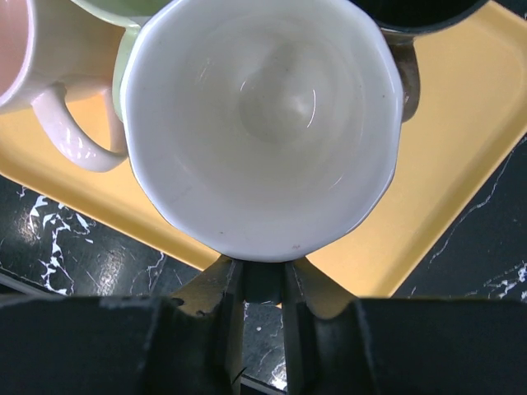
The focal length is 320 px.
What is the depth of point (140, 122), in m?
0.096
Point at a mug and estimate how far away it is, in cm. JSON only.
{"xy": [266, 102], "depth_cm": 10.5}
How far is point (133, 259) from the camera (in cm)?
25.1
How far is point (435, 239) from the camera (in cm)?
20.8
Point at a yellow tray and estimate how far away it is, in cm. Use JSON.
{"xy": [469, 121], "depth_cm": 19.0}
